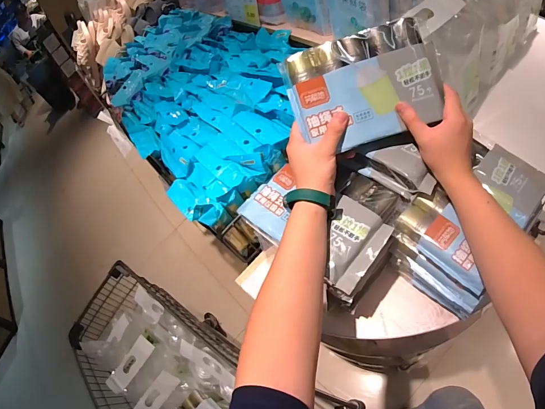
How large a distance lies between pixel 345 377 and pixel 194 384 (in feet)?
2.524

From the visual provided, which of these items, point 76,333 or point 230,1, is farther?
point 76,333

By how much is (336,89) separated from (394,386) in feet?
4.056

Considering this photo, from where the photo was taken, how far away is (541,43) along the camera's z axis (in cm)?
67.8

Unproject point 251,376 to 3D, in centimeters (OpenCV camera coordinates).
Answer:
(-2.8, 17.0, 31.8)

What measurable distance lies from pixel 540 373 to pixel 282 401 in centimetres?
25.3

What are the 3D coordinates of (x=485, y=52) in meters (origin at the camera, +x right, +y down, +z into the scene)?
(0.405, -0.311, 0.550)

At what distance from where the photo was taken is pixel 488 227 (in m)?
0.346

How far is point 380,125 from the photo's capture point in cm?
43.6

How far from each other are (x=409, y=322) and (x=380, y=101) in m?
0.339

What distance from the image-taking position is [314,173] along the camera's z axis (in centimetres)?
45.2

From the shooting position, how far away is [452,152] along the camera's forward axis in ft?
1.298

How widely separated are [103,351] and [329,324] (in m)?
0.809

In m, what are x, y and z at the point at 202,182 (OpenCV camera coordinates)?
(-0.116, -0.036, 0.569)

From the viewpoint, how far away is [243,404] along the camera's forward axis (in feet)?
0.954

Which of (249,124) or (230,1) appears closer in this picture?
(249,124)

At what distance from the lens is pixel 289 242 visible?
1.360 ft

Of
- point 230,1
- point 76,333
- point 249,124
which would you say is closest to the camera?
point 249,124

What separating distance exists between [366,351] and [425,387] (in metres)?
0.727

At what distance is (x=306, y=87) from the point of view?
0.458 metres

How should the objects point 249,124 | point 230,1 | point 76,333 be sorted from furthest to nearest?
point 76,333 → point 230,1 → point 249,124

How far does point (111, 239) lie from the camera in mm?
2286
